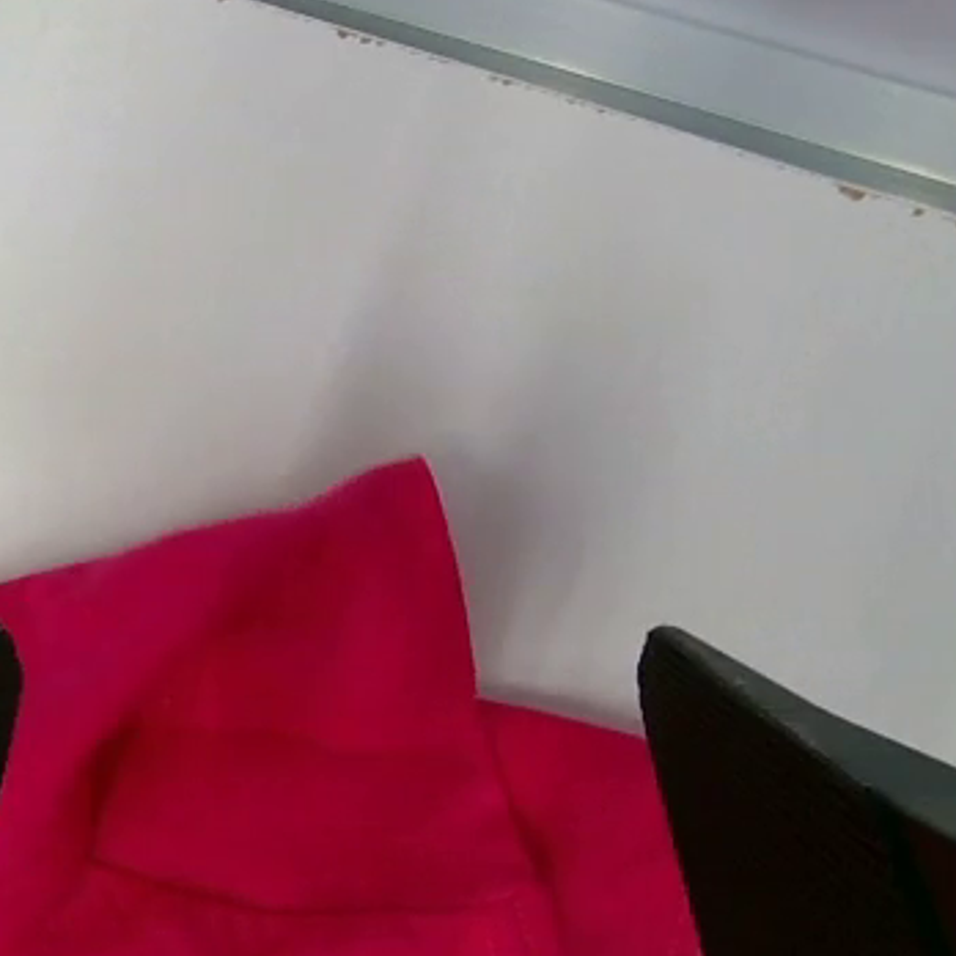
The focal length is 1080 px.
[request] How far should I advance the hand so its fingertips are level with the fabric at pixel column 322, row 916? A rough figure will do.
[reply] The fabric at pixel column 322, row 916: 1 centimetre.
